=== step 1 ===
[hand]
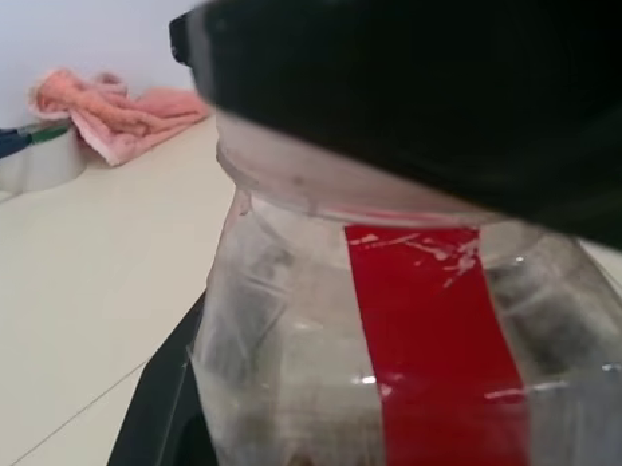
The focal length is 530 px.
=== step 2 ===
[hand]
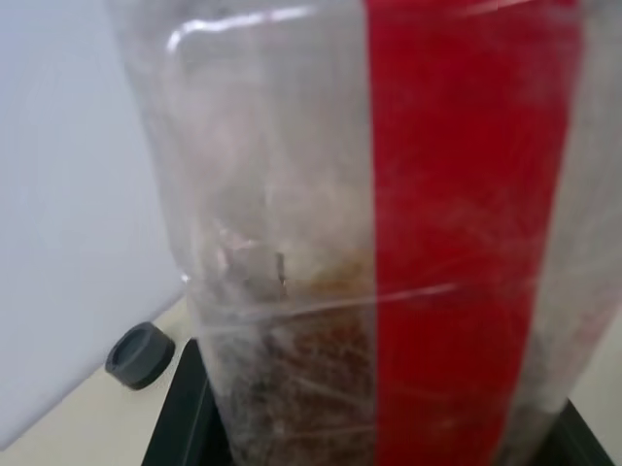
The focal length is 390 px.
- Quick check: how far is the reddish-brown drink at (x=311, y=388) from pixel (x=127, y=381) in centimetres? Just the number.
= 39.0
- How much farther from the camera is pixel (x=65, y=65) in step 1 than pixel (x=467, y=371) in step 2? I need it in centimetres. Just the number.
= 51.1
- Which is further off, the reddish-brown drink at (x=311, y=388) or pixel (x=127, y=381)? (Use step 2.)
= pixel (x=127, y=381)
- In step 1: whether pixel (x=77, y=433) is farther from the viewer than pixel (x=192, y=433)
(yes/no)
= yes
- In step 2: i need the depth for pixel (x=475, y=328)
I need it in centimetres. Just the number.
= 8.3
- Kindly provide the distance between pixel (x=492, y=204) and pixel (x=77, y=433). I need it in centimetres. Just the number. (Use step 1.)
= 25.7
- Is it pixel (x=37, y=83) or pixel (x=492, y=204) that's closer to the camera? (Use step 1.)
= pixel (x=492, y=204)
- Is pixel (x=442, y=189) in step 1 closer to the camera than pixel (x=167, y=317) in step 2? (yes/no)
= yes
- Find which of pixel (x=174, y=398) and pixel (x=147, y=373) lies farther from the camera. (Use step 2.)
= pixel (x=147, y=373)
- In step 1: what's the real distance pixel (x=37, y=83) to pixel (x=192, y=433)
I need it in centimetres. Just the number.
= 55.1
